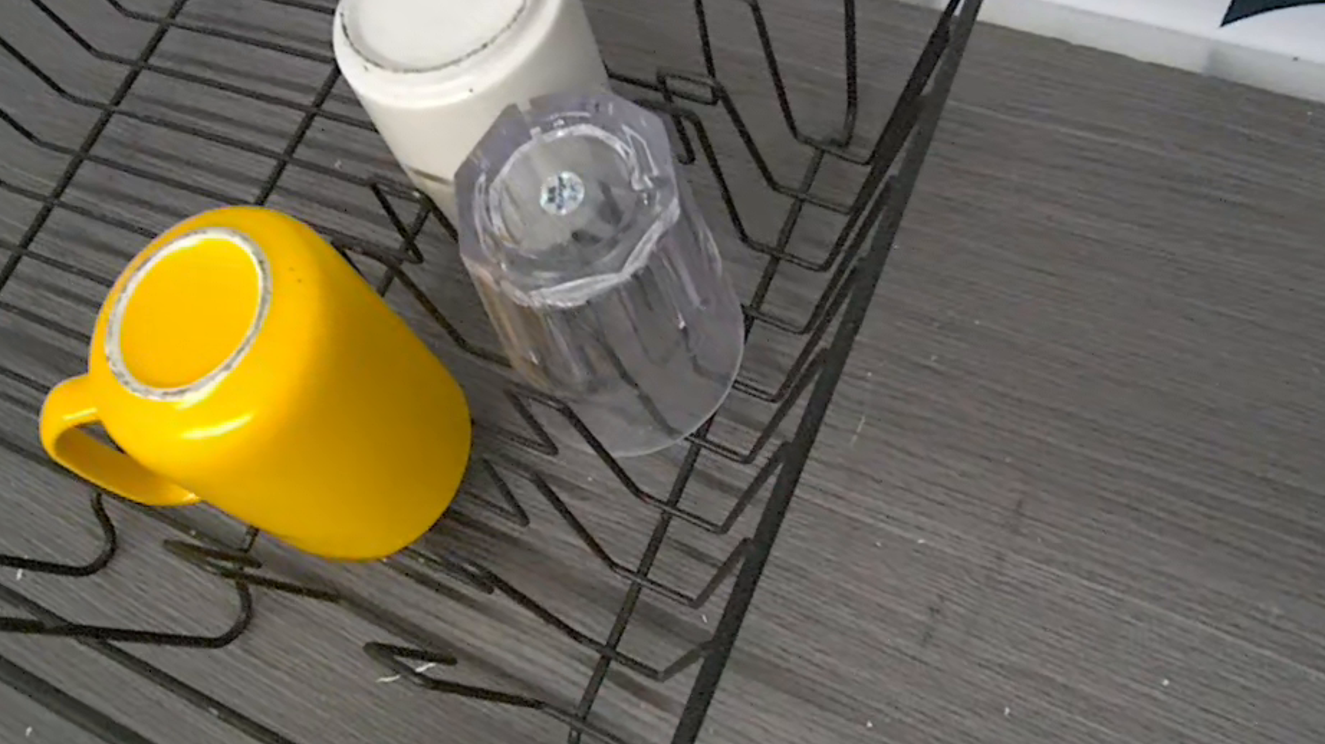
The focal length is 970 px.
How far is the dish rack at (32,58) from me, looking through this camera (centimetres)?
51 centimetres
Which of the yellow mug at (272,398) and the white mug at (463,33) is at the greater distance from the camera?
The white mug
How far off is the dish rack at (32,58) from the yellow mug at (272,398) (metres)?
0.40 metres
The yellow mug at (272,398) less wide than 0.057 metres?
Nope
